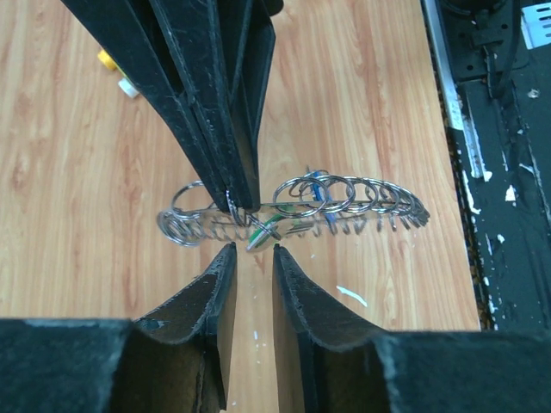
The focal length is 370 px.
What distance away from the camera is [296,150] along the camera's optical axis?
0.424 m

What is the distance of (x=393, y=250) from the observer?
1.230 ft

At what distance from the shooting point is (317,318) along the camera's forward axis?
0.263 ft

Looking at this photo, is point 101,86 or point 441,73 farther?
point 101,86

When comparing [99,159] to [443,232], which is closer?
[443,232]

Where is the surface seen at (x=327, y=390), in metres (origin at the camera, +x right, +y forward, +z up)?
(0.007, 0.053, -0.026)

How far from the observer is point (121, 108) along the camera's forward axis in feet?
1.624

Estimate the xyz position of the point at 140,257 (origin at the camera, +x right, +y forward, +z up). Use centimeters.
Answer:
(-16.0, 43.4, -6.1)

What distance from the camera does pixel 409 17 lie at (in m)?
0.435

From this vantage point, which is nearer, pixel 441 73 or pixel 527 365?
pixel 527 365

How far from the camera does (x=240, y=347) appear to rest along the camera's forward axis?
1.258 ft

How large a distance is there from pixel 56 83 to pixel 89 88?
6.4 centimetres

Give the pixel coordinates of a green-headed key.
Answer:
(263, 231)

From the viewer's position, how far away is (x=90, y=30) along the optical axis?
0.339 ft

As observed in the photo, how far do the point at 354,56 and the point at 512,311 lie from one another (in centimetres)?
31.0

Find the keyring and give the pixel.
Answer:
[351,200]

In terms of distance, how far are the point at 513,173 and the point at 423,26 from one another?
19.3 cm

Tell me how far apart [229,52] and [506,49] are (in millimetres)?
380

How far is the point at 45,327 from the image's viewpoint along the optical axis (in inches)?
1.30
